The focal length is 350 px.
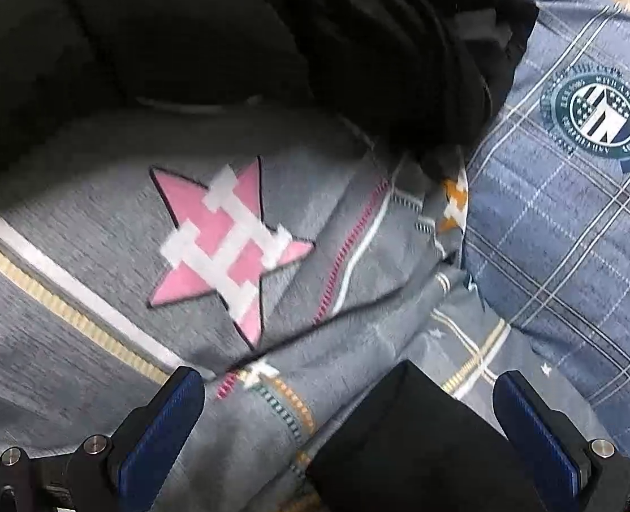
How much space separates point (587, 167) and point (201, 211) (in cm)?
37.7

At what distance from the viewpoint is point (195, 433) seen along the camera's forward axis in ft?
0.481

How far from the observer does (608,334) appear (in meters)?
0.278

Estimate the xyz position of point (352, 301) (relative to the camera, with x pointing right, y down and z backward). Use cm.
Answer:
(2.4, 3.0, -22.8)

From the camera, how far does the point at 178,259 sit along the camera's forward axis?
152 mm

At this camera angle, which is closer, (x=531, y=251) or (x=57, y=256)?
(x=57, y=256)

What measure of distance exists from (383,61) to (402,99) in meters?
0.034

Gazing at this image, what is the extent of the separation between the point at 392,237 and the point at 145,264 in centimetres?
17.3

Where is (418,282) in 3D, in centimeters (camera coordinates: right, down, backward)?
(9.0, 2.2, -29.5)

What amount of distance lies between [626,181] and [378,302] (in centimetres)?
31.3

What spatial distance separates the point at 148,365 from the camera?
13.7cm

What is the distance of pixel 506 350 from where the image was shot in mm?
312

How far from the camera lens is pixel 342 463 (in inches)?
6.70

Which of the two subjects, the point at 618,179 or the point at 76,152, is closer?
the point at 76,152

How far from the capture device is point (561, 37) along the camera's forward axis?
279 mm

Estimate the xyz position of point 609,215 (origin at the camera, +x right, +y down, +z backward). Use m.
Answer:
(0.316, -0.051, -0.278)

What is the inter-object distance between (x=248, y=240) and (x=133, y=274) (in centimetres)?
6.6

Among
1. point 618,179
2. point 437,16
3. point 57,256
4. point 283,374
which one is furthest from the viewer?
point 618,179

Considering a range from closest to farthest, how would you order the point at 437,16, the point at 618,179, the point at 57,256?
the point at 57,256 → the point at 437,16 → the point at 618,179

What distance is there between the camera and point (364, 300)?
0.237 meters

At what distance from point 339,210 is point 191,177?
10.5 cm

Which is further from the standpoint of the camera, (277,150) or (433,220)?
(433,220)

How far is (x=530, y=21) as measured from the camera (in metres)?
0.260
